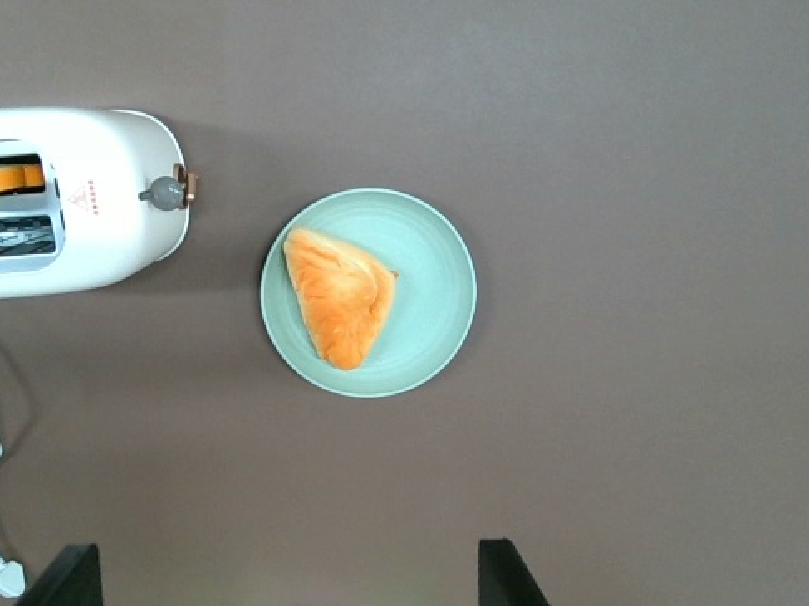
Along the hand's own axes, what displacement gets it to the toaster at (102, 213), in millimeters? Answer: 153 millimeters to the left / 86 millimeters up / 297 millimeters forward.
